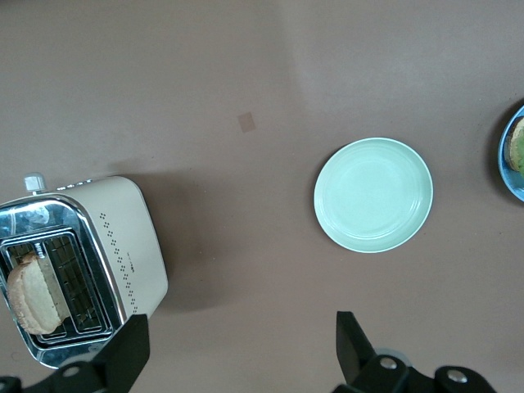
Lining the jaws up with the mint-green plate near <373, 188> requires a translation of twenty centimetres to the right and five centimetres up.
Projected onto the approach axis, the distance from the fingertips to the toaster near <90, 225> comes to twenty-four centimetres.
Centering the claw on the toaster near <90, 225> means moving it twenty-one centimetres to the left and one centimetre up.
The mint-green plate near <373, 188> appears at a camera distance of fifty-five centimetres.
